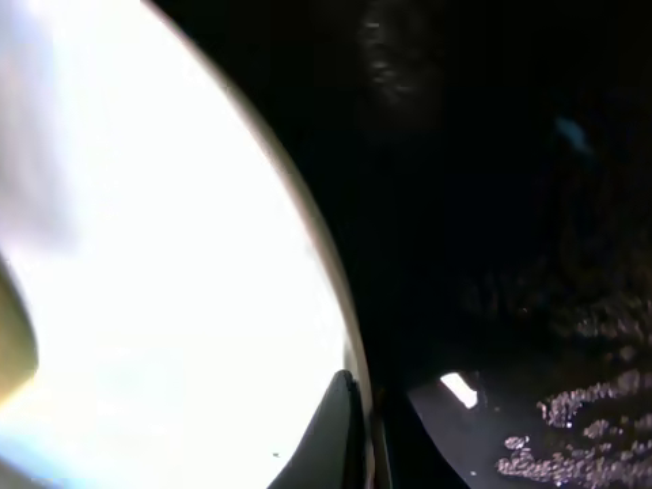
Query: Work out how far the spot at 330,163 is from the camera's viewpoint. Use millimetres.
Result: About 81 mm
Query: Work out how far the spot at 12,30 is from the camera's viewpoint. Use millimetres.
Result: About 90 mm
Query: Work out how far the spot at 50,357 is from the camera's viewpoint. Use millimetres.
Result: About 128 mm
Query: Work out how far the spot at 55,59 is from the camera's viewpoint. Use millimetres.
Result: About 89 mm
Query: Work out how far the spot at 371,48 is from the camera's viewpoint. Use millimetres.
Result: About 72 mm
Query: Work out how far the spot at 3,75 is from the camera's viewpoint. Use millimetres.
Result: About 95 mm
